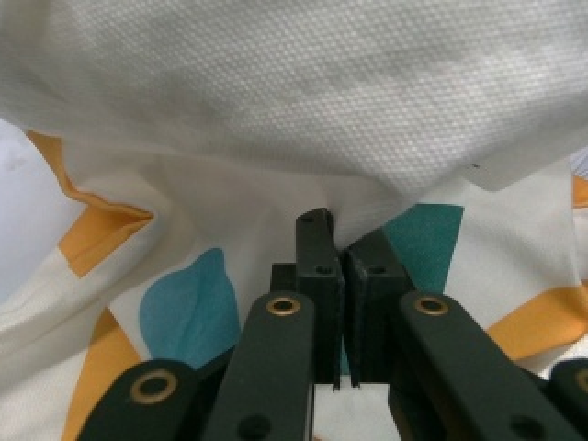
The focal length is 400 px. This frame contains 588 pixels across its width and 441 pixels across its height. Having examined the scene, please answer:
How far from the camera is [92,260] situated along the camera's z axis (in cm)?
19.4

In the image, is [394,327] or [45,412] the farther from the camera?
[45,412]

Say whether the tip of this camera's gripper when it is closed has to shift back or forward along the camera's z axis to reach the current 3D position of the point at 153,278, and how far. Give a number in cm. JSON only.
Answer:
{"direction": "forward", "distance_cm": 8.0}

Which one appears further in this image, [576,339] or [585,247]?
[585,247]

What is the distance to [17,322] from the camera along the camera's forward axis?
6.47 inches

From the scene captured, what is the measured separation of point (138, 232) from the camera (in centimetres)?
19.6

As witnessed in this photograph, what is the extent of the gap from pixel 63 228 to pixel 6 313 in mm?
59

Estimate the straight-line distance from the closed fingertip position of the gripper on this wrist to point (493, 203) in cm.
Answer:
13.7

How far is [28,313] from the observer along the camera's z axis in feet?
0.563

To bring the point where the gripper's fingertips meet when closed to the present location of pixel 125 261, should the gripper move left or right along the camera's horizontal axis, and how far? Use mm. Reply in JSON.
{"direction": "left", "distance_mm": 91}

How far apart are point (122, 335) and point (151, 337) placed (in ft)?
0.045

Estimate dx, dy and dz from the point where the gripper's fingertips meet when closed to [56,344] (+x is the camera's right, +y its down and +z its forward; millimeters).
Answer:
(-114, 47, 60)

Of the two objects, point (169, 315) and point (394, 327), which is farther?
point (169, 315)

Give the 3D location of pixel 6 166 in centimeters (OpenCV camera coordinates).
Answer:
(-18.1, -3.4, 24.9)

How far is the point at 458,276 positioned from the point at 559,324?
51mm

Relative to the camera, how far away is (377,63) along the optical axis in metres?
0.074

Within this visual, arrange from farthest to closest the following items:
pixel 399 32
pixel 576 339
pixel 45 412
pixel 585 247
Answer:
pixel 585 247, pixel 576 339, pixel 45 412, pixel 399 32

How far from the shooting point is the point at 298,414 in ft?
0.162

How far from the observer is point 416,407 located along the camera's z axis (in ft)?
0.228

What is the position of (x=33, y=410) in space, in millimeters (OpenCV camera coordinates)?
(-105, 77, 159)

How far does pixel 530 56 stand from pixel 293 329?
6.7cm

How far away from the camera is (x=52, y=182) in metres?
0.242

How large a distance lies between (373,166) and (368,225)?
0.062 ft

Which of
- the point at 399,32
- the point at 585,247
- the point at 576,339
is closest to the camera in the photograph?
the point at 399,32

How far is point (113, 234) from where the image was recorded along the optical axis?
0.202 m

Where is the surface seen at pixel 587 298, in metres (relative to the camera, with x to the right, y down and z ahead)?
(0.141, 0.038, 0.191)

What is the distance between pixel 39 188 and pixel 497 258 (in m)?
0.262
